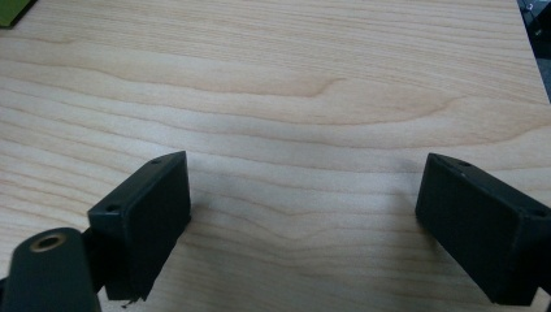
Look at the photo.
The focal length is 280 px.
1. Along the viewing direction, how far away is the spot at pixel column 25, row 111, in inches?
roughly 4.8 inches
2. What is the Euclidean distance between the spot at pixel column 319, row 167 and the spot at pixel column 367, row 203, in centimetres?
roughly 2.2 centimetres
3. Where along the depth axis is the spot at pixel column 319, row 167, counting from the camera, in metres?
roughly 0.108 metres
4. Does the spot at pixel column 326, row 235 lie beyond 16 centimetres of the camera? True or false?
false
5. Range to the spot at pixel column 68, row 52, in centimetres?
roughly 13.9 centimetres
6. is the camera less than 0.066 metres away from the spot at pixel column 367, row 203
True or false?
false
